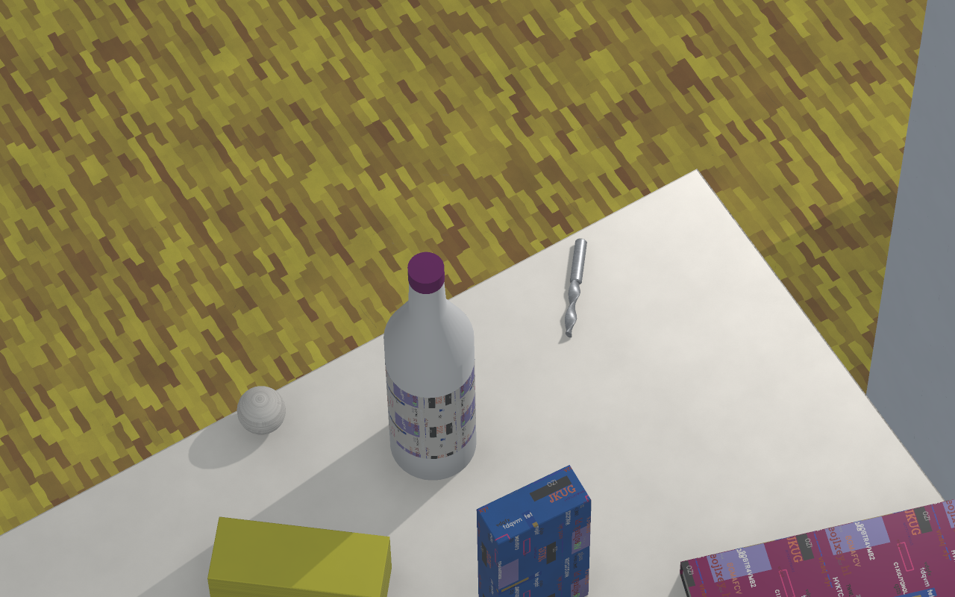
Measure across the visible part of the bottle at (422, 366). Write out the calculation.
True size ≈ 7.5 cm
Edge pixels: (385, 367), (474, 365)
Apparent size = √((474 − 385)² + (367 − 365)²) = 89 px
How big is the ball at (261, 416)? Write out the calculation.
True size ≈ 4.2 cm
Edge pixels: (261, 386), (261, 434)
Apparent size = 434 − 386 = 48 px
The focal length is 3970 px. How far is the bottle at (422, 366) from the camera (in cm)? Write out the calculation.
Distance = focal length × true size ÷ apparent size = 3970 × 7.5 ÷ 89 = 334.6 cm
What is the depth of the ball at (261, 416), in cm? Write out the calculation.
Distance = focal length × true size ÷ apparent size = 3970 × 4.2 ÷ 48 = 347.4 cm
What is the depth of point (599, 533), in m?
3.440
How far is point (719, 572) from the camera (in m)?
3.395
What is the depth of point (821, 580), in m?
3.390
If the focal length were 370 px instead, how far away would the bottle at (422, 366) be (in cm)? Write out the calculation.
Distance = focal length × true size ÷ apparent size = 370 × 7.5 ÷ 89 = 31.2 cm
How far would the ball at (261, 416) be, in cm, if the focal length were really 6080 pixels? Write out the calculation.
Distance = focal length × true size ÷ apparent size = 6080 × 4.2 ÷ 48 = 532.0 cm
